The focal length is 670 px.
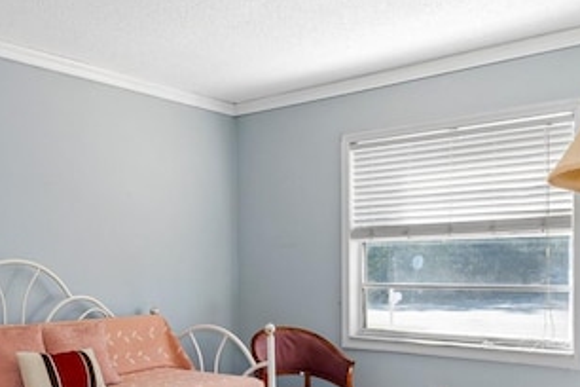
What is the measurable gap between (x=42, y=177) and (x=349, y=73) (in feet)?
6.38

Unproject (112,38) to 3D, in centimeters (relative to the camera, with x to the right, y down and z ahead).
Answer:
(-92, -80, 348)

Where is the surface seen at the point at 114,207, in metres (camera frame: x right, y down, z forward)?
(-1.07, 0.09, 4.02)

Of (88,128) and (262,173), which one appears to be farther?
(262,173)

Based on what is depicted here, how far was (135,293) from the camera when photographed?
4095 millimetres

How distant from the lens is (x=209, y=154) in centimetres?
474

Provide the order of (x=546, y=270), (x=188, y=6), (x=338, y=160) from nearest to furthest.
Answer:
(x=188, y=6) < (x=546, y=270) < (x=338, y=160)

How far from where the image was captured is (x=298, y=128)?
4.63 m

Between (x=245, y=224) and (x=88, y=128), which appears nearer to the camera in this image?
(x=88, y=128)

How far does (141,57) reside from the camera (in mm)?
3800

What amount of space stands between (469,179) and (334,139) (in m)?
0.95

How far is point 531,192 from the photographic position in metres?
3.69

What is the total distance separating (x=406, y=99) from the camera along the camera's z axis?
415cm

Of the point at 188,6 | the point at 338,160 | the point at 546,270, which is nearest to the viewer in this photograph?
the point at 188,6

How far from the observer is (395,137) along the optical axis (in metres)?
4.19

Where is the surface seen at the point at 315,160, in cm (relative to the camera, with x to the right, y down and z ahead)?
(16, -22, 453)

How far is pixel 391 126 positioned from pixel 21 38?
2179 mm

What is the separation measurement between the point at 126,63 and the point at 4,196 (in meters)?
1.05

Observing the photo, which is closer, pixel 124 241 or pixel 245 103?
pixel 124 241

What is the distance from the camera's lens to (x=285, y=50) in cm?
375

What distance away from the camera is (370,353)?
13.7 ft

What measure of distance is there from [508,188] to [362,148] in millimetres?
969

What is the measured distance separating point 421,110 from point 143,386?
2252mm
